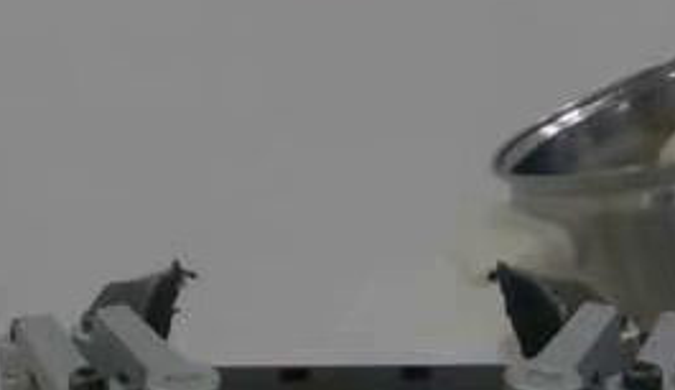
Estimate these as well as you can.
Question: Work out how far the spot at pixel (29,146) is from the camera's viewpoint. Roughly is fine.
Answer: around 65 cm

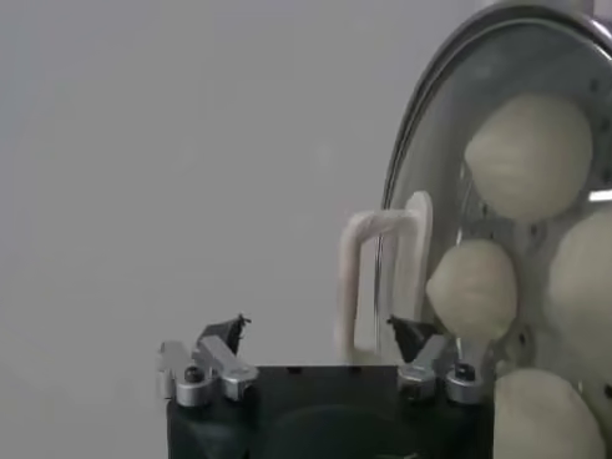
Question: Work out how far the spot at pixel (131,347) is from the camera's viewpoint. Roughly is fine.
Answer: around 52 cm

